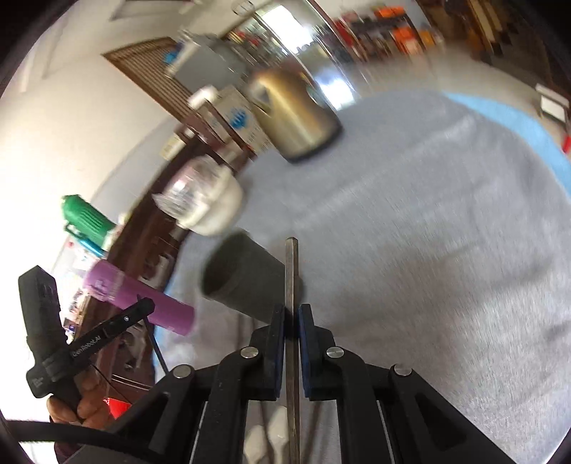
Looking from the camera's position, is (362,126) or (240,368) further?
(362,126)

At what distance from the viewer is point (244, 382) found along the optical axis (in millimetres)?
65

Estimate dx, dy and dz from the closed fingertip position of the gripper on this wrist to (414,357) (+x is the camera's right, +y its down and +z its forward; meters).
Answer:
(0.095, 0.044, 0.003)

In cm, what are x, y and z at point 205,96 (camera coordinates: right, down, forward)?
(-84.5, -157.3, 170.8)

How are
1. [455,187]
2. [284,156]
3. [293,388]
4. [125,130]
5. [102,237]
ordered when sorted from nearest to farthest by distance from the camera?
[293,388] → [455,187] → [284,156] → [102,237] → [125,130]

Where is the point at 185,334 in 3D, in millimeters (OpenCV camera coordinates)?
(-178, 144, 329)

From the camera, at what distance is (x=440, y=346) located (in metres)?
0.124

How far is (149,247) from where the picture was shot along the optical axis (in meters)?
0.576

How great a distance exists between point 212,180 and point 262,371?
0.447 meters

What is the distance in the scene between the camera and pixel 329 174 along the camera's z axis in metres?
0.321

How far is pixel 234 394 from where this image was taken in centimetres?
5.6

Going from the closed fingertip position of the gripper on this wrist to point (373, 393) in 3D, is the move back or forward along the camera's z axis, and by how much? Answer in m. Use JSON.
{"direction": "back", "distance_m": 0.075}

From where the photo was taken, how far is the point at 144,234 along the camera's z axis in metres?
0.568

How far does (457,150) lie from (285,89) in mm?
313

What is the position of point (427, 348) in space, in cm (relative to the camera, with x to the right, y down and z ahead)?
(10.5, 7.3, 13.0)

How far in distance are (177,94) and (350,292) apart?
3.119m

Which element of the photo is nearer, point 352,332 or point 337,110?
point 352,332

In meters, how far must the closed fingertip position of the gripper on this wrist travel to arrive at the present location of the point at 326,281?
0.101

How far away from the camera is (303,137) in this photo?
14.92 inches

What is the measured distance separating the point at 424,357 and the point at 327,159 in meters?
0.324

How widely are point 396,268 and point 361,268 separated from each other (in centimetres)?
3.6

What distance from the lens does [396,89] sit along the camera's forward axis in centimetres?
35.2

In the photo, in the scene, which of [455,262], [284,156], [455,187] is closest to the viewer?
[455,262]

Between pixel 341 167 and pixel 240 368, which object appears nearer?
pixel 240 368

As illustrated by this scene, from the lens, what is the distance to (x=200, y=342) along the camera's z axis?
29.2 centimetres

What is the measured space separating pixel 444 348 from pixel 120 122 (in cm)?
249.7

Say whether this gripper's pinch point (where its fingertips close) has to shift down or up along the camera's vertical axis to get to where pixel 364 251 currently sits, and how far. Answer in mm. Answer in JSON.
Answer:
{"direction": "up", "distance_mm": 37}
